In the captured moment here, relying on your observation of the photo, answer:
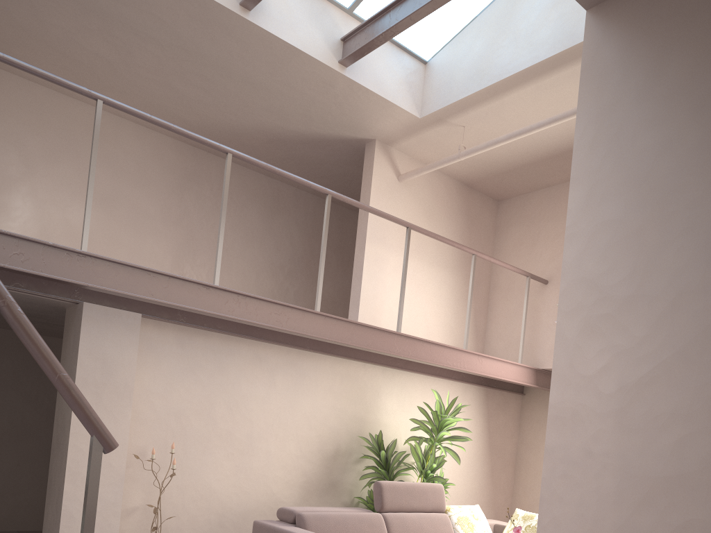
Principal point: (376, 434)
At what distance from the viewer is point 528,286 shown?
6640mm

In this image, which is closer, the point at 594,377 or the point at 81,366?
the point at 594,377

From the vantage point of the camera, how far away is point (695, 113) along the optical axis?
117 cm

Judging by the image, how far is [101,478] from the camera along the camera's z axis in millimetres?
4452

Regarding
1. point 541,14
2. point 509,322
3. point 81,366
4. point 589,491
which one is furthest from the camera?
point 509,322

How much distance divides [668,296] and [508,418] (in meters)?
6.58

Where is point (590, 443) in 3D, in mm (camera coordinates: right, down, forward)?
(433, 19, 1274)

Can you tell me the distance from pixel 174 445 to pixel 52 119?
3504 millimetres

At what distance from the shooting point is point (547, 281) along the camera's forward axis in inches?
269

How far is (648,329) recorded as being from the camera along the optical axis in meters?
1.20

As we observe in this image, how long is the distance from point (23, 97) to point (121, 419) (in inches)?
138

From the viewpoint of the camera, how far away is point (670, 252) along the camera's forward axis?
3.88ft

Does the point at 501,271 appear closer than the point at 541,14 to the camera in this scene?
No

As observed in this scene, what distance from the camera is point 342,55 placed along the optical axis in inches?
203

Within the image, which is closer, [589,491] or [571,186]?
[589,491]

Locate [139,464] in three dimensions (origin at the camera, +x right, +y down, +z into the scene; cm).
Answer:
(-181, 23, 481)

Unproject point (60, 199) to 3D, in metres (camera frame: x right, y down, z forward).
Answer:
(-3.01, -2.24, 6.00)

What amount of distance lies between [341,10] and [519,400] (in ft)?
14.8

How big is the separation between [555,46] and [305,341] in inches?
119

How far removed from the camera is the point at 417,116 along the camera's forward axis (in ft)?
18.8

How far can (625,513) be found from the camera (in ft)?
3.95

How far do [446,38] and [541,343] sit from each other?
3057 mm

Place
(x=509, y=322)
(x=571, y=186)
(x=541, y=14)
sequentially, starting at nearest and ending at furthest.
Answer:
(x=571, y=186) < (x=541, y=14) < (x=509, y=322)
